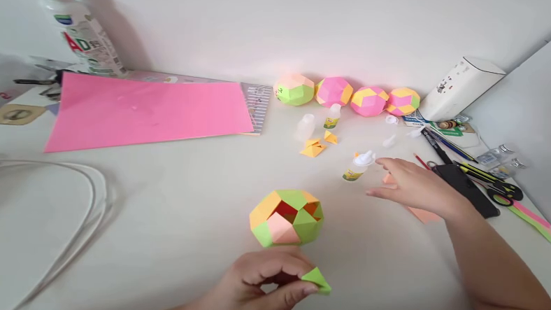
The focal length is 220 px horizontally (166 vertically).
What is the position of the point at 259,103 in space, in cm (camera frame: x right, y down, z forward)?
(-3.4, -15.9, 53.4)

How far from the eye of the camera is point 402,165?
0.287 m

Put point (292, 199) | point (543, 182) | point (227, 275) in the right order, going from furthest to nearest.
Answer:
point (543, 182) → point (292, 199) → point (227, 275)

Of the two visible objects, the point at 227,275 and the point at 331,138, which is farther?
the point at 331,138

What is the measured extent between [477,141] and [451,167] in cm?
19.4

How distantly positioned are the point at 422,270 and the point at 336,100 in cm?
44.0

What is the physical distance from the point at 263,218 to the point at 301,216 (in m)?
0.045

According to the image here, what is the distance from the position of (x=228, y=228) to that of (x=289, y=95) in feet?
1.119

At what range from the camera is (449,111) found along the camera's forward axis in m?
0.482

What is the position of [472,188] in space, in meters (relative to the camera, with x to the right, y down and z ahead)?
(0.401, 0.097, 0.388)

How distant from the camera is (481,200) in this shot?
371 millimetres

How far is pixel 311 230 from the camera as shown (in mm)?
276

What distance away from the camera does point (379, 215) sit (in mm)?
357

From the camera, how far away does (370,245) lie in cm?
33.5

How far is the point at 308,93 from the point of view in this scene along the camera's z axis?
48.8cm

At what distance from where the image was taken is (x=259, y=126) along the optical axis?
0.485m

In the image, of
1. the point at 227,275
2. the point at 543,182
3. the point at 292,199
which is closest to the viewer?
the point at 227,275

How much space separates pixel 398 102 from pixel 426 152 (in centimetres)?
17.5

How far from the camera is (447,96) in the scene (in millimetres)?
451

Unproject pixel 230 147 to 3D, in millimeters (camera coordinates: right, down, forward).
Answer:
(-78, -21, 445)

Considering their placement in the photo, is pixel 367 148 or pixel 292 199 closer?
pixel 292 199

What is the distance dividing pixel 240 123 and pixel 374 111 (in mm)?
302
